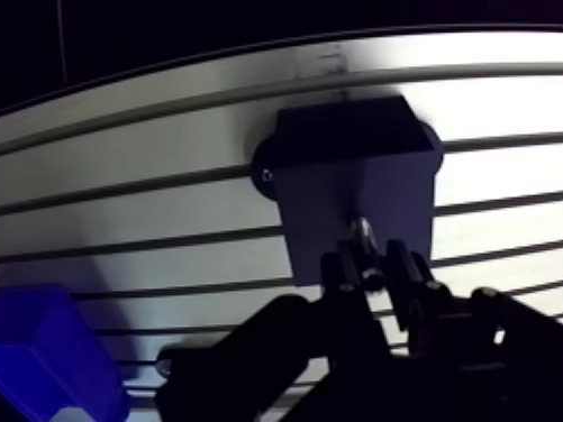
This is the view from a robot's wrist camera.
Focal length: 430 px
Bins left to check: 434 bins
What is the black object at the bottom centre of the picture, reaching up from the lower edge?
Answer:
It is the gripper, with its dark fingers pointing up into the view.
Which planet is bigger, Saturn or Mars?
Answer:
Saturn is bigger.
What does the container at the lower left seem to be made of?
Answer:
It seems to be made of plastic.
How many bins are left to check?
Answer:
There are 434 bins left to check.
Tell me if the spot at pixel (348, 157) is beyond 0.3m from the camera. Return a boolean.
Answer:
false
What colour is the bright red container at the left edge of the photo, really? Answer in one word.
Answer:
Blue
